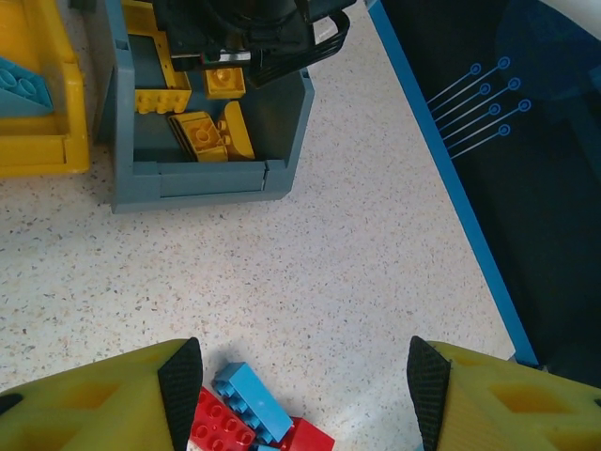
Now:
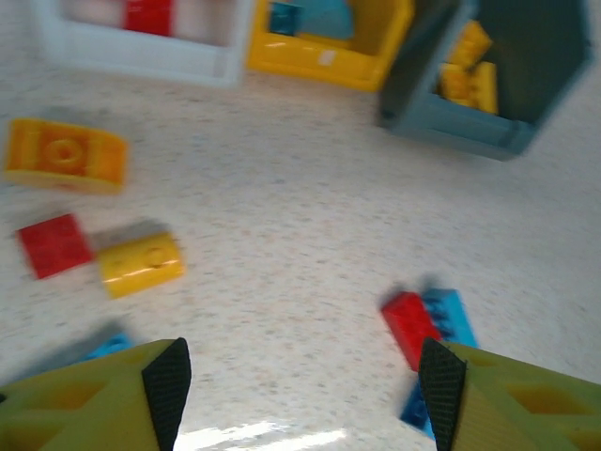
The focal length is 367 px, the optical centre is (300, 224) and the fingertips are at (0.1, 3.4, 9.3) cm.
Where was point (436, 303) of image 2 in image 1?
[226, 387]
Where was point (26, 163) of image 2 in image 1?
out of view
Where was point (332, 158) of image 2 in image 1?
[58, 258]
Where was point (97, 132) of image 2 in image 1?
out of view
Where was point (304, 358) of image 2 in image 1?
out of view
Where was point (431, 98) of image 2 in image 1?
[143, 166]
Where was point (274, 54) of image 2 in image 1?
out of view
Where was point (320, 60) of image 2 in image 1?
out of view
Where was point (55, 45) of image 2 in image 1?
out of view
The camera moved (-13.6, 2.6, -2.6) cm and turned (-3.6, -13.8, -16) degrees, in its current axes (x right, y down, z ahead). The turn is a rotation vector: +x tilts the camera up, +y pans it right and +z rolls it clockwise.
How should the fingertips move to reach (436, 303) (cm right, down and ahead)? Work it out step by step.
In image 1: (226, 387)
Lens distortion: small
Corrected for the turn = (226, 387) rotated by (3.6, 13.8, 16) degrees = (278, 343)
Parallax in x = 278 − 436 = -158 px
Pixels from centre = 278 − 300 = -22 px
Depth = (focal length × move right − pixels from centre × move ahead) / parallax = (367 × (-13.6) − (-22) × (-2.6)) / (-158) = (-4991.2 − 57.2) / (-158) = -5048.4 / (-158) = 32.0 cm
Right of the camera = (x − centre x) × depth / focal length = (436 − 300) × 32.0 / 367 = 11.9 cm
Down from the camera = (y − centre y) × depth / focal length = (303 − 224) × 32.0 / 367 = 6.9 cm
Offset = (right, down, depth) − fingertips = (11.9, 6.9, 32.0) − (0.1, 3.4, 9.3) = (11.8, 3.5, 22.7) cm
Would the fingertips close on that exact spot? no
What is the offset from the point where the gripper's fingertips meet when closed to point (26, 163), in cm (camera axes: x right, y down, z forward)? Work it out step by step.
In image 1: out of view, so can't triangulate
Estimated depth ≈ 19.9 cm
Right of the camera ≈ -15.1 cm
Down from the camera ≈ -3.4 cm
Offset = (right, down, depth) − fingertips = (-15.1, -3.4, 19.9) − (0.1, 3.4, 9.3) = (-15.2, -6.8, 10.6) cm
Would the fingertips close on that exact spot? no
